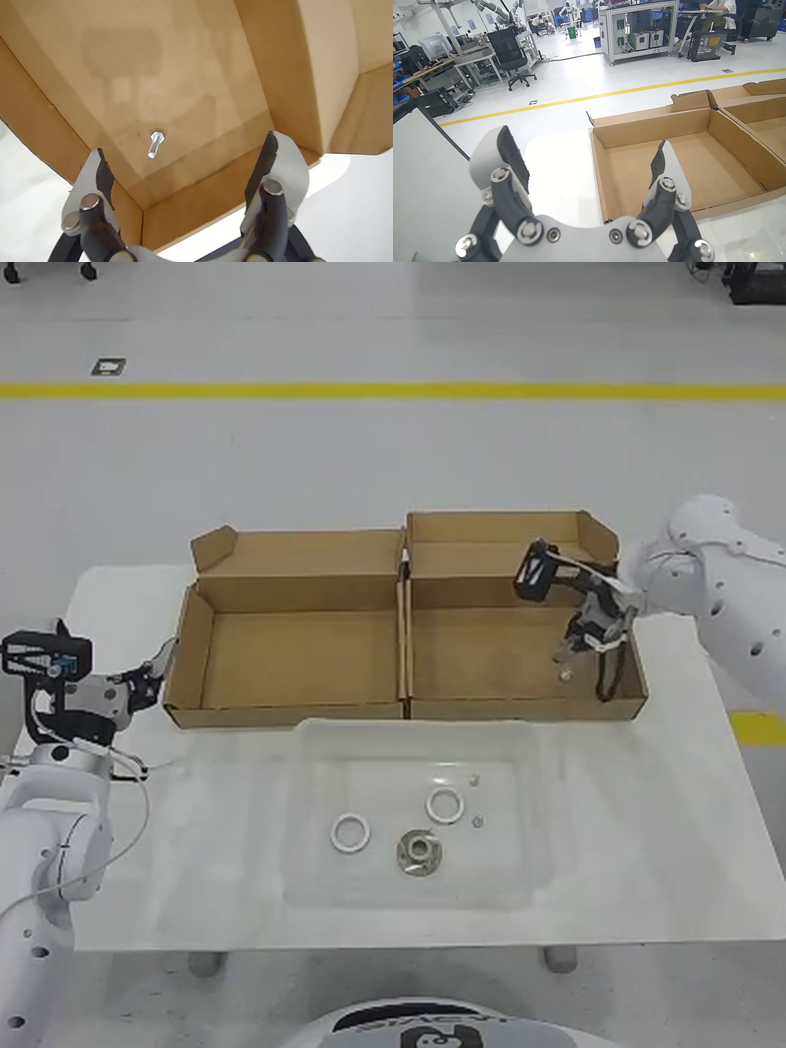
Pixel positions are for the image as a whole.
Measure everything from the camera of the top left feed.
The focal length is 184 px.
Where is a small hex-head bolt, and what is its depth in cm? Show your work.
Location: (155, 144)
Endpoints: (147, 156), (160, 131)
Size in the image = √((160 − 147)² + (156 − 131)²) = 28 px
Actual size ≈ 3.1 cm
Distance from the camera = focal length × actual size / size in the image = 184 × 3.1 / 28 = 20.4 cm
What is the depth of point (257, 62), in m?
0.189
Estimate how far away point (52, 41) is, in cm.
15.5
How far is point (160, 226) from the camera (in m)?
0.203
